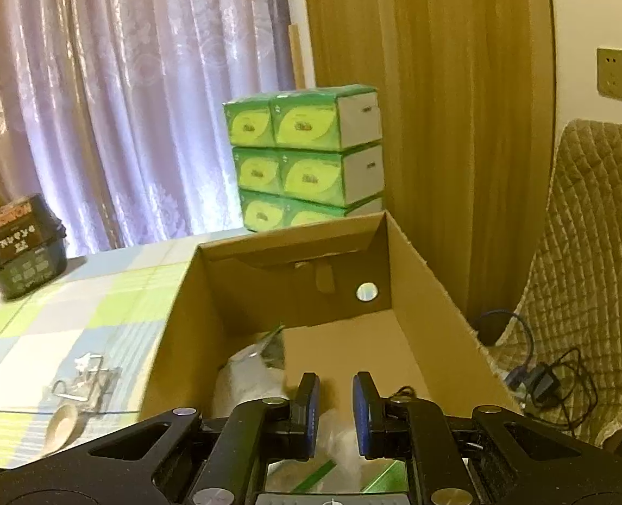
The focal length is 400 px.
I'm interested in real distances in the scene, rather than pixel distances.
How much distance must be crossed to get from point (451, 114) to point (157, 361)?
2.249ft

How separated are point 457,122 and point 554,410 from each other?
1.943 feet

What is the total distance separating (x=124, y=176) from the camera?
1548mm

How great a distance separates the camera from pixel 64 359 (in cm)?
48.9

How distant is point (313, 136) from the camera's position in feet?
1.844

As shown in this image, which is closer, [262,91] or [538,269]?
[538,269]

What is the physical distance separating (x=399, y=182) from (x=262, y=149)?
0.922ft

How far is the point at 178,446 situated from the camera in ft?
0.234

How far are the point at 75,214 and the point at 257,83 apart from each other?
941mm

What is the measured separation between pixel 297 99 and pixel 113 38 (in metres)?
1.240

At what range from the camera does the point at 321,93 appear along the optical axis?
52.8cm

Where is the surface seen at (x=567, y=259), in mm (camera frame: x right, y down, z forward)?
(482, 6, 658)

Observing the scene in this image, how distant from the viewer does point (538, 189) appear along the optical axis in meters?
0.805

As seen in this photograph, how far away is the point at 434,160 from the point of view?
2.503ft

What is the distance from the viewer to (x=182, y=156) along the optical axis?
158.3 centimetres

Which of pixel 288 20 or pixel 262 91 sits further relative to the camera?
pixel 262 91

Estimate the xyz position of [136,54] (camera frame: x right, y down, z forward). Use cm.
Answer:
(-68.8, -78.7, 135.8)

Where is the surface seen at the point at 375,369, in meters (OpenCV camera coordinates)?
(0.066, 0.121, 0.408)

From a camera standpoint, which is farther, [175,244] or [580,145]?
[175,244]

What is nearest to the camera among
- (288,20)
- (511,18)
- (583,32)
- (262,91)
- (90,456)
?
(90,456)

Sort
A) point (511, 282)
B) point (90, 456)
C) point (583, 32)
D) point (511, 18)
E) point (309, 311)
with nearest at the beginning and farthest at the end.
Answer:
point (90, 456) → point (309, 311) → point (583, 32) → point (511, 18) → point (511, 282)

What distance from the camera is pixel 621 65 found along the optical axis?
1.595ft

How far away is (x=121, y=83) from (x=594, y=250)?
1.620 metres
